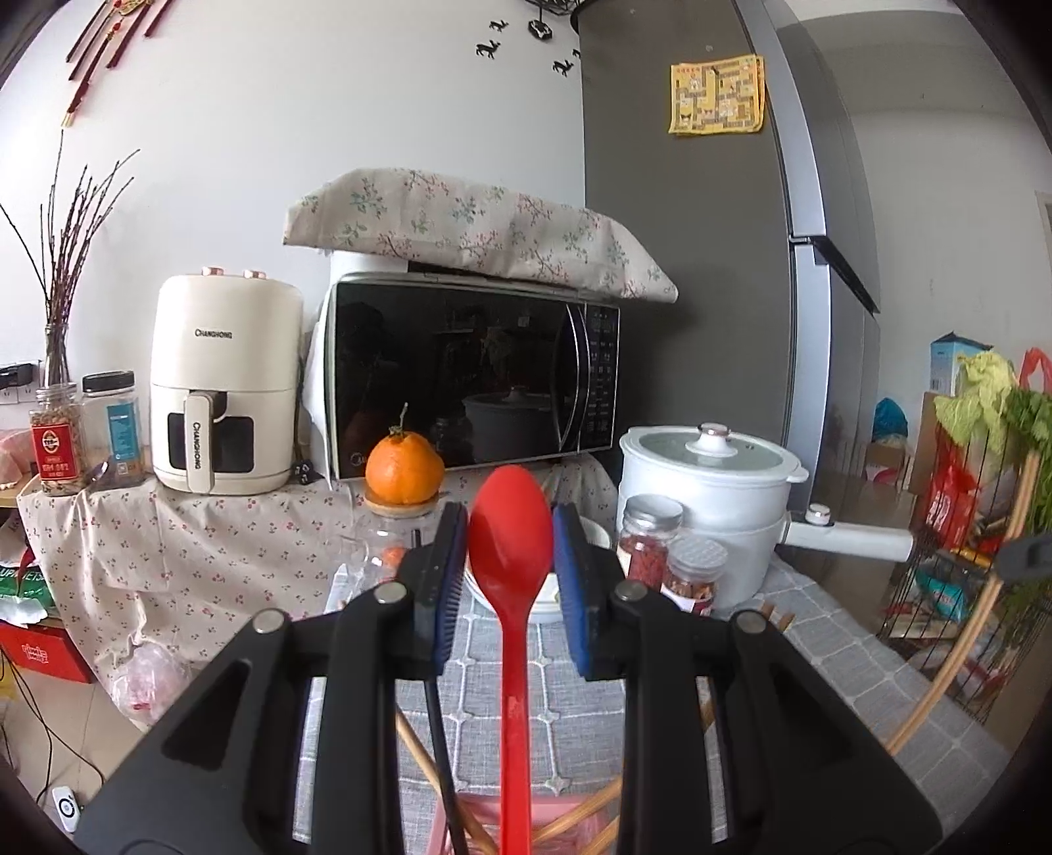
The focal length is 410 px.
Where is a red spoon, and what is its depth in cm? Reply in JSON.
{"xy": [509, 527], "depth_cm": 11.5}
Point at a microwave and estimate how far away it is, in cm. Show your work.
Position in the image: (498, 369)
Endpoints: (460, 275), (463, 467)
Size in the image = √((463 − 460)² + (467 − 275)²) = 192 px
Physical size ≈ 25.6 cm
Depth = focal length × physical size / size in the image = 410 × 25.6 / 192 = 54.7 cm
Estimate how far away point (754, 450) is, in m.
0.443
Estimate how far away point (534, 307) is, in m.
0.554
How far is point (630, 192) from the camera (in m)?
0.795
